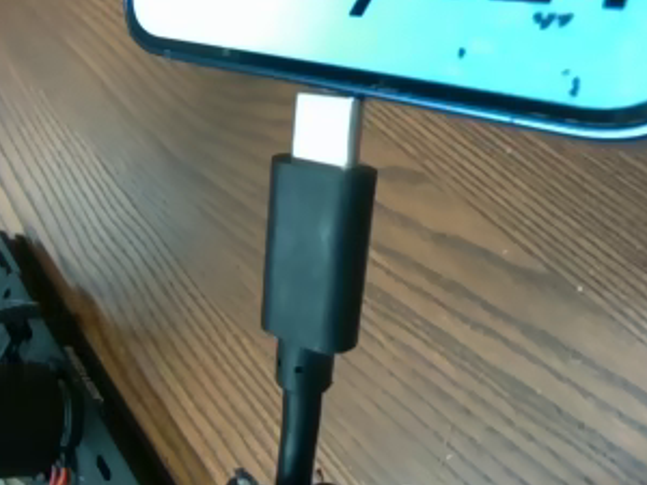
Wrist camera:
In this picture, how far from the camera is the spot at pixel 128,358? 399 mm.
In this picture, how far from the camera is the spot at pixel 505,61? 64 mm.
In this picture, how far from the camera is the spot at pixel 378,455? 296 mm.
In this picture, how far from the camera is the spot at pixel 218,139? 391 mm.
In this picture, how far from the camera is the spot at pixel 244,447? 337 mm.
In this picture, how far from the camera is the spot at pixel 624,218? 258 mm.
